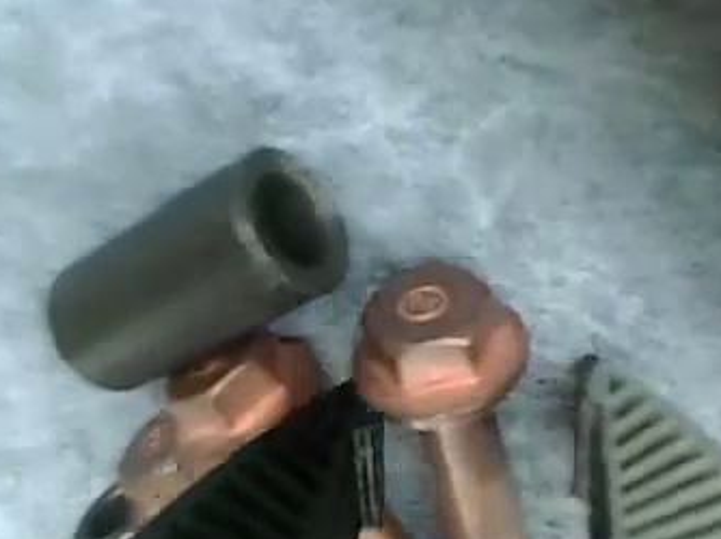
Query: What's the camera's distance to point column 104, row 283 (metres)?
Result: Around 0.111 metres
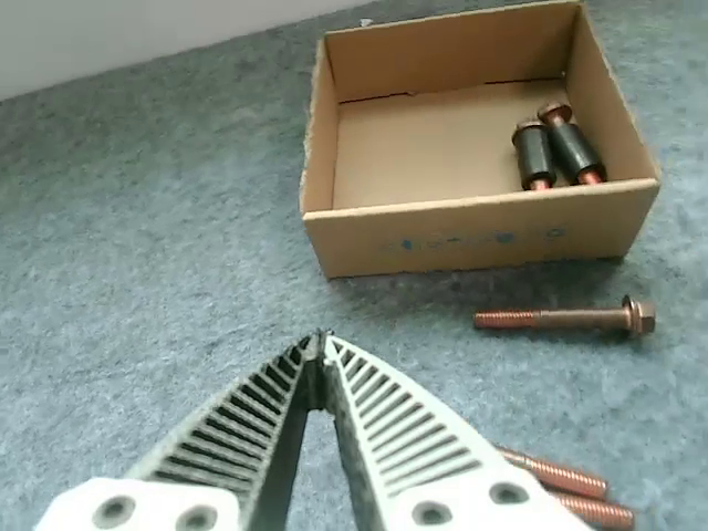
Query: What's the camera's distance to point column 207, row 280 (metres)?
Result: Around 0.282 metres
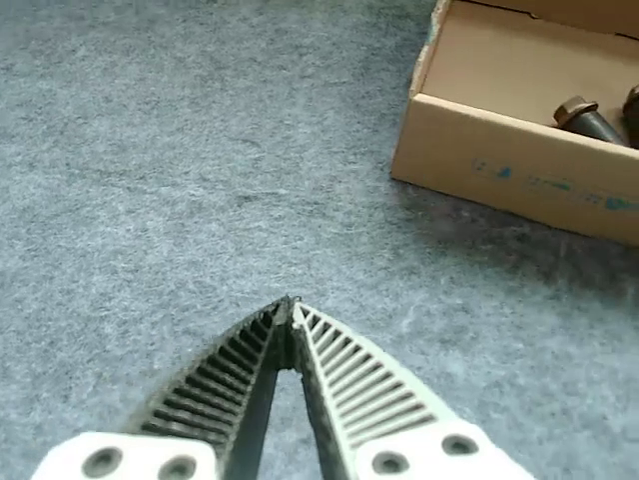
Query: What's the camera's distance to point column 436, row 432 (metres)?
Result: Around 0.074 metres
